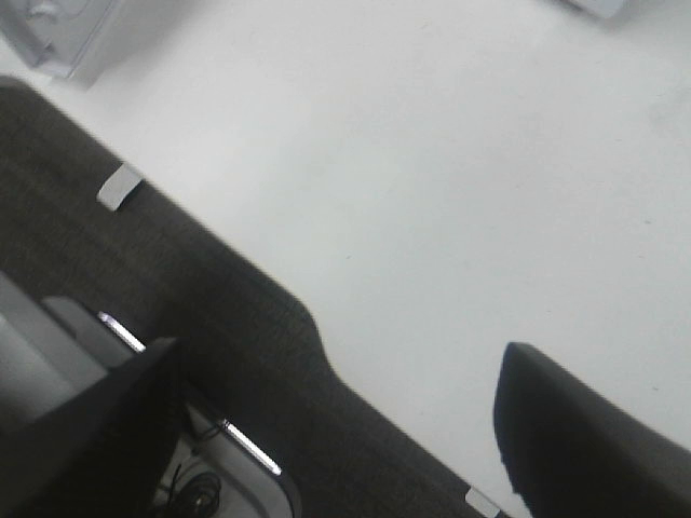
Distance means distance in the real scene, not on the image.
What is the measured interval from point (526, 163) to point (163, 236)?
0.995m

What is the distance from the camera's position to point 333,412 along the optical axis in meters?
1.070

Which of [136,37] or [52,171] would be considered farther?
[52,171]

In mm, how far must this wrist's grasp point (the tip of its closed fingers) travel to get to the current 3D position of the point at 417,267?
261

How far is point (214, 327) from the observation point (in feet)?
3.786

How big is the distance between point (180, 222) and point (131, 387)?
46.38 inches

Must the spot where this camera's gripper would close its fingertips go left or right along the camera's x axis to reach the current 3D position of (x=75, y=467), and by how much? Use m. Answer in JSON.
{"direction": "left", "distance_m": 0.034}

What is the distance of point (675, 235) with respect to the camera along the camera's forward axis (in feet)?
1.234

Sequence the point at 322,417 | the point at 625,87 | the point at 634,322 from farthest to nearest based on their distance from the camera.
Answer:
the point at 322,417
the point at 625,87
the point at 634,322

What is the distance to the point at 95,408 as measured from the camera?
8.4 cm

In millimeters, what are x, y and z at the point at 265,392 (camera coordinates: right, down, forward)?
(-164, 310, 1099)

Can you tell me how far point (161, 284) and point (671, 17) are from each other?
1.052 metres

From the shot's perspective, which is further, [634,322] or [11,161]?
[11,161]

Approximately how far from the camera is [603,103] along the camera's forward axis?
16.28 inches

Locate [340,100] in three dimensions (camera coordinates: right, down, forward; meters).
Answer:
(-0.004, -0.109, 0.423)

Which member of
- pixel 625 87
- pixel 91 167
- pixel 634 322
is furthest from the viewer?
pixel 91 167

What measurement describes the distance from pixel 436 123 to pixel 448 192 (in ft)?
0.191

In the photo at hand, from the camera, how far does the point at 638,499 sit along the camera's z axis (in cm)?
7.4

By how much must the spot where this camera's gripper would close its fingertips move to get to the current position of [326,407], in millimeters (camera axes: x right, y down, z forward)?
(-38, 302, 954)

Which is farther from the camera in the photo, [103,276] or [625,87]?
[103,276]

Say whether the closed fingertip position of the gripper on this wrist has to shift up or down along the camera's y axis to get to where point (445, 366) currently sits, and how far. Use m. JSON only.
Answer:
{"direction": "down", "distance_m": 0.051}

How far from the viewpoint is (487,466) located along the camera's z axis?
1.088 feet

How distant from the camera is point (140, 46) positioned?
449 millimetres

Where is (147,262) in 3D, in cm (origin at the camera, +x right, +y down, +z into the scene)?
(-44.6, 5.2, 121.7)

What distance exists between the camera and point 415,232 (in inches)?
15.14

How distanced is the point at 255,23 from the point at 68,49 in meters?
0.152

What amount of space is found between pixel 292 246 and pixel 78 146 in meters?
1.135
